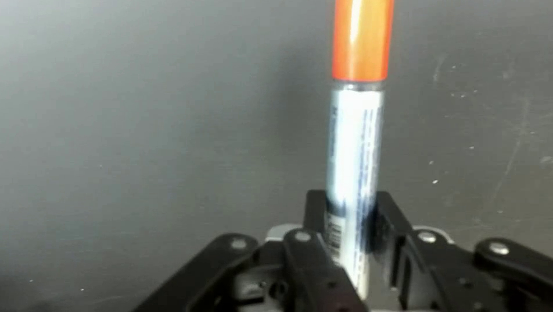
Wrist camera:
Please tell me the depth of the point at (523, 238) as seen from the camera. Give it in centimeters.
27.4 centimeters.

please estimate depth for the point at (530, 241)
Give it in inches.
10.8 inches.

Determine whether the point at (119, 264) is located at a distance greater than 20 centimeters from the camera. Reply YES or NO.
YES.

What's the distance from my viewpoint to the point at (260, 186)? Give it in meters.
0.256 meters.

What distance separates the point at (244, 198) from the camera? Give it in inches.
10.2 inches.

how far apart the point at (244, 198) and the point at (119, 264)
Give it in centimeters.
9.4 centimeters.

